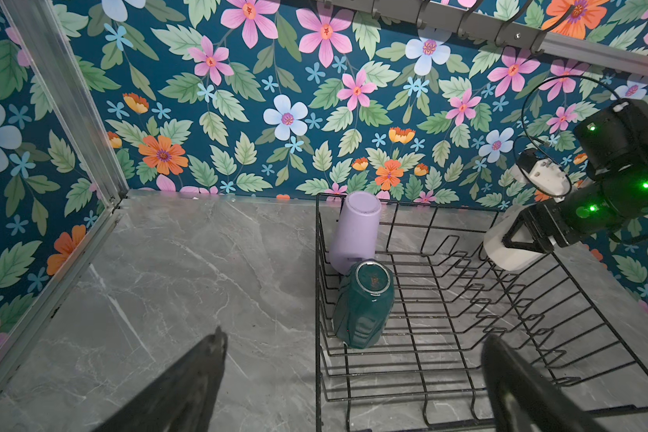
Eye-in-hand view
Question: Which way should you move, and how far in each direction, so you point directly at the dish rack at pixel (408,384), in millimeters?
Answer: 86 right, 314 down

Question: For alignment with the teal mug, what lateral step should the arm take, in millimeters?
Answer: 20 right

Question: Where is the lilac tumbler left-right relative to the gripper fingers, and how far, in millimeters?
Answer: 6 right

Question: Project the fingertip-to-dish rack vector onto the approach axis: how long is it, in millimeters?
Answer: 170

